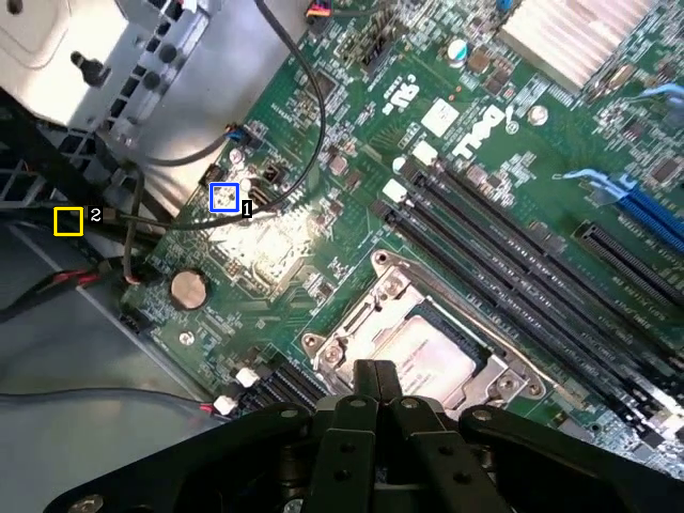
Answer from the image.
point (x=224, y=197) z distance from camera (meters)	0.215
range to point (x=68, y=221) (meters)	0.234
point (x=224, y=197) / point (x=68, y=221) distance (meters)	0.096
